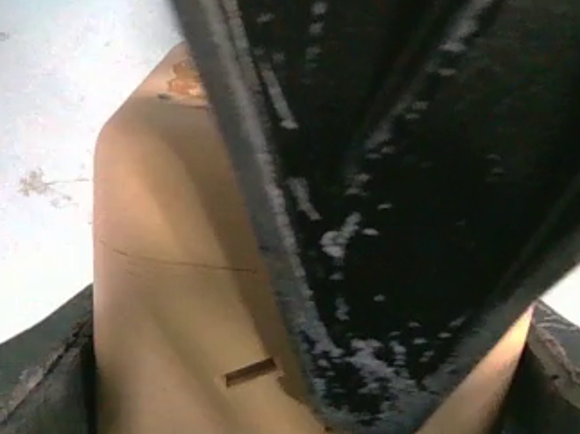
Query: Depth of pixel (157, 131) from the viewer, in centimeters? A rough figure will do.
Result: 9 centimeters.
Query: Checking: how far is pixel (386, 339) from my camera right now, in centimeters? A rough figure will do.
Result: 8 centimeters.
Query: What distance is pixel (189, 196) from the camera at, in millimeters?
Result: 91 millimeters.
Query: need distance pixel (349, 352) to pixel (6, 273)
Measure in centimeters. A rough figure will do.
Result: 27 centimeters.
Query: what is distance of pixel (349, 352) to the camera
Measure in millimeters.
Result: 82 millimeters.
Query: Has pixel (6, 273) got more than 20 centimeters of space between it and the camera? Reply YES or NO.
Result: YES.
